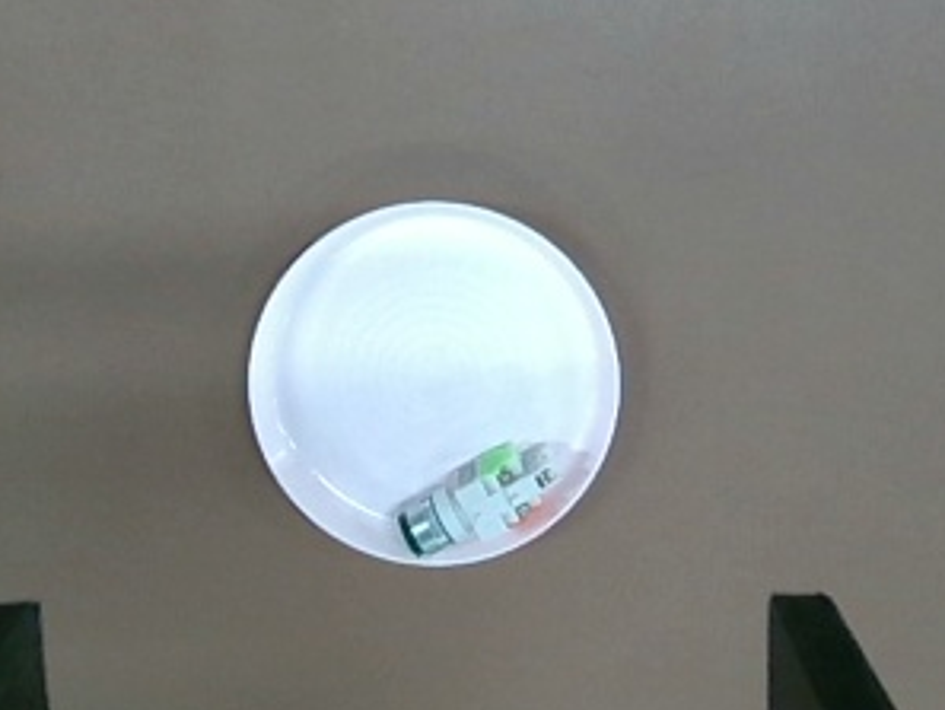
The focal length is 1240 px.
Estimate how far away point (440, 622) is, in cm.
63.9
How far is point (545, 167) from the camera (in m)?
0.620
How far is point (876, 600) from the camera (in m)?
0.637
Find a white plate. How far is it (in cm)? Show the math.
Pixel: (427, 335)
Opposite edges: (249, 383), (618, 383)
Apparent span = 618 − 249 = 369 px
Physical span ≈ 18.5 cm
Depth = focal length × physical span / apparent span = 1240 × 18.5 / 369 = 62.2 cm
